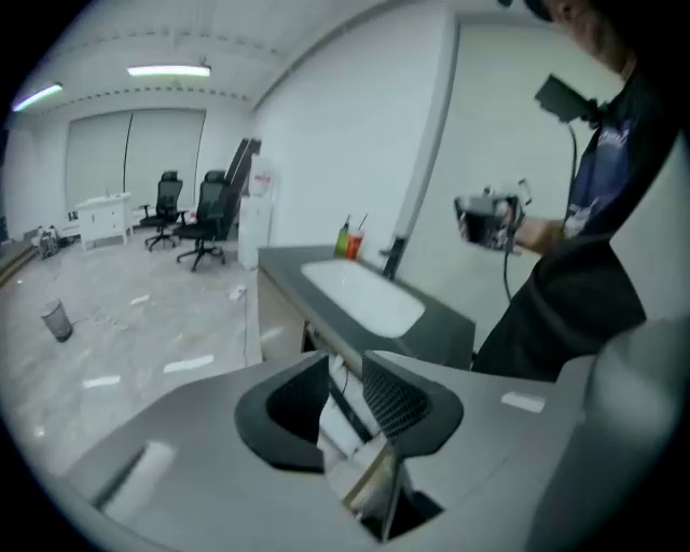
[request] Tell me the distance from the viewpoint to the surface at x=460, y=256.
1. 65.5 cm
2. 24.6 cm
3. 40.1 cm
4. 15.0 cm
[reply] 1
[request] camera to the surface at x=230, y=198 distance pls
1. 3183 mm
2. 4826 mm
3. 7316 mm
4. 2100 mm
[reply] 4
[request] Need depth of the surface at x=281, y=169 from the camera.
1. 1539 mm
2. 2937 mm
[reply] 1
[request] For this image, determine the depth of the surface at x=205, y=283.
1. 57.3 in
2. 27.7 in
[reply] 1
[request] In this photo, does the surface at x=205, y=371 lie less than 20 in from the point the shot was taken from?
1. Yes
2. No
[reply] 2
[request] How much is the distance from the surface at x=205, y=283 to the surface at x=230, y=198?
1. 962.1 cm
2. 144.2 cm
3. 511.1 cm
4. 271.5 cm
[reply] 2
